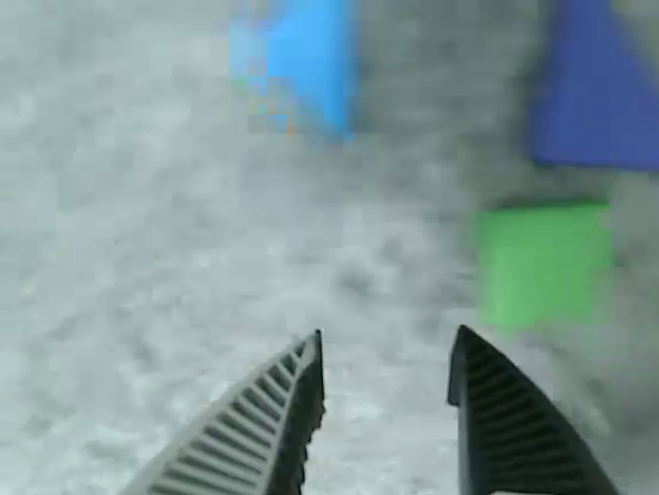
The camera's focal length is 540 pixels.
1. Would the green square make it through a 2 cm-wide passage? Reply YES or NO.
NO.
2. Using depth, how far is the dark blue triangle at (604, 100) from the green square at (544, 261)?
Approx. 4 cm.
